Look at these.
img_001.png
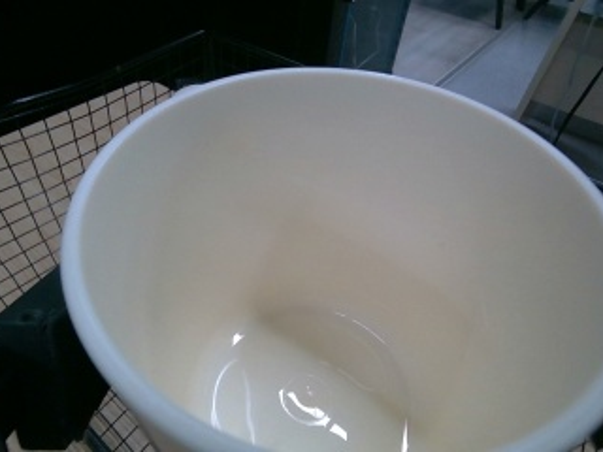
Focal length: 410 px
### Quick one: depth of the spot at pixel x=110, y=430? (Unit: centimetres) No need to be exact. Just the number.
24

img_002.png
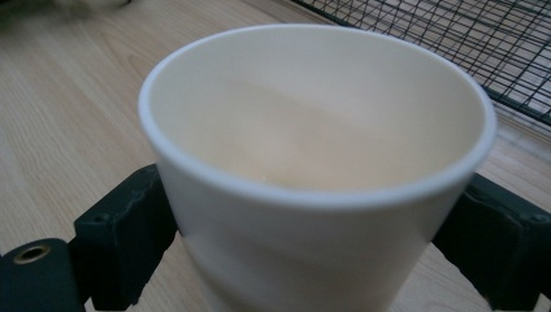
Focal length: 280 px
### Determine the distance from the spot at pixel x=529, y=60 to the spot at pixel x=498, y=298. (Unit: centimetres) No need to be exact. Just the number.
24

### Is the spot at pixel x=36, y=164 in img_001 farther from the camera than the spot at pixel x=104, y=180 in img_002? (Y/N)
Y.

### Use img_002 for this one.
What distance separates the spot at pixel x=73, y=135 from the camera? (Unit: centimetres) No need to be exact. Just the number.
19

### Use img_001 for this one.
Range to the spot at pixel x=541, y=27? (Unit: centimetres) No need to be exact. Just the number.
253

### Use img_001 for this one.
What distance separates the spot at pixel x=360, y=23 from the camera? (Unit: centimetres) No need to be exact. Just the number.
148

